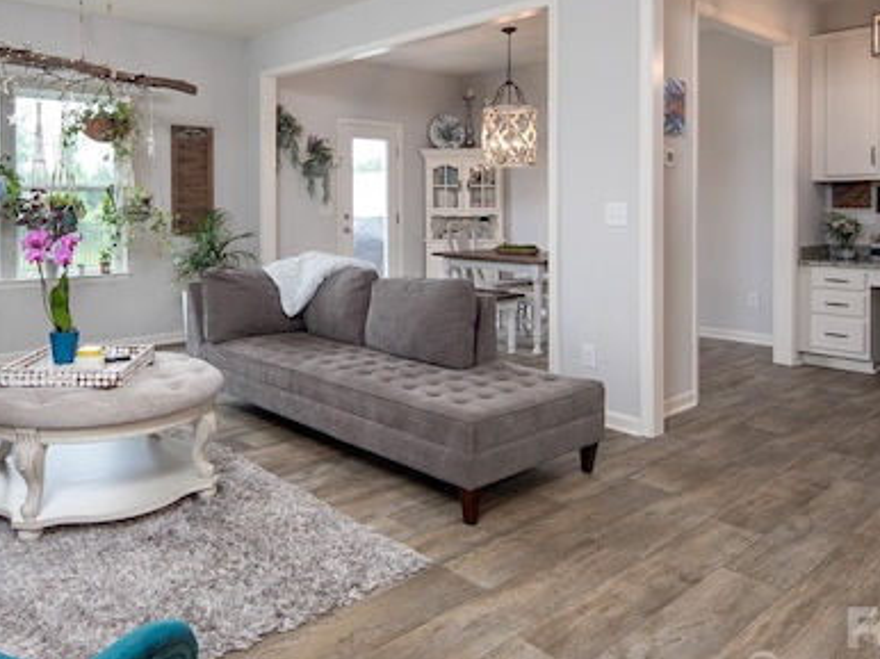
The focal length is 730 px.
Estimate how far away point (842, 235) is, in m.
5.551
